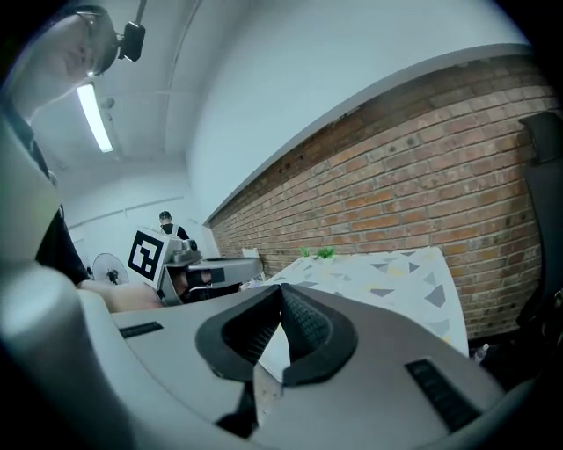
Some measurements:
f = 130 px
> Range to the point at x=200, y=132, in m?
1.448 metres
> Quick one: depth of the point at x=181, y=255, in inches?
5.8 inches
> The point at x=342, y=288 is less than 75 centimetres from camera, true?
yes
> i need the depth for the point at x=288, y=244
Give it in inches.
40.1 inches
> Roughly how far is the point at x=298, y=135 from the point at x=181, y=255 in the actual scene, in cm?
67.6 centimetres
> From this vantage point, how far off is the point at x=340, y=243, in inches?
28.1 inches
